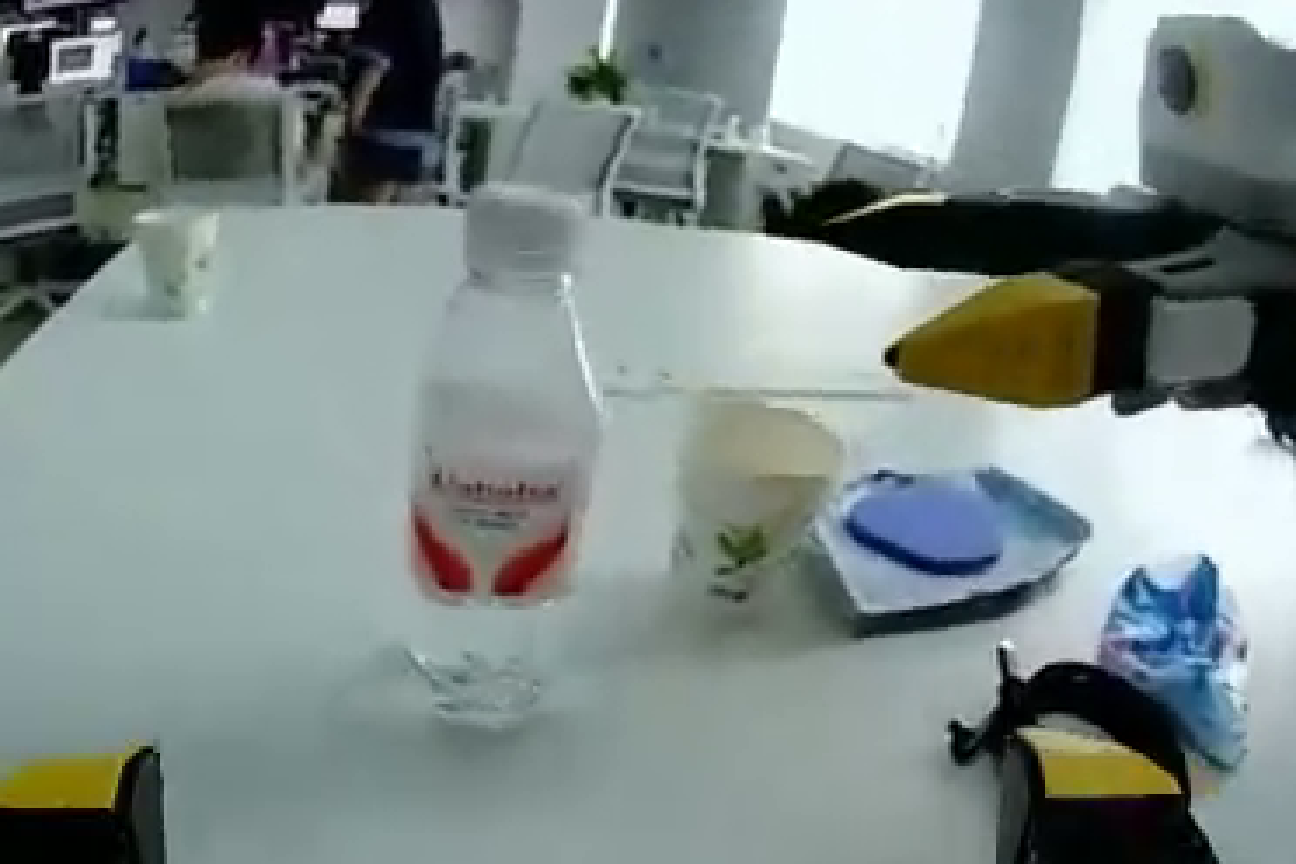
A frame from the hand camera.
Prompt: Which of the small white cup at [175, 252] or the paper cup at [750, 503] does not have the other one to its left, from the camera's view?
A. the paper cup B. the small white cup
Response: B.

Prompt: Which of the paper cup at [750, 503] or the crumpled blue-white packet at [1175, 635] leaves more empty space between itself and the top of the image?
A. the paper cup B. the crumpled blue-white packet
Response: B.

Prompt: If the crumpled blue-white packet at [1175, 635] were knocked straight sideways toward the closer of the photo's left and right edges, which edge would it head for, right or left?
A. left B. right
Response: B.

Prompt: Is `depth(the crumpled blue-white packet at [1175, 635]) - depth(the small white cup at [175, 252])` positive or negative?
A. positive B. negative
Response: B.

Prompt: Suppose the crumpled blue-white packet at [1175, 635] and the small white cup at [175, 252] switched positions. On which side of the small white cup at [175, 252] would the crumpled blue-white packet at [1175, 635] then be, right or left?
A. left B. right
Response: A.

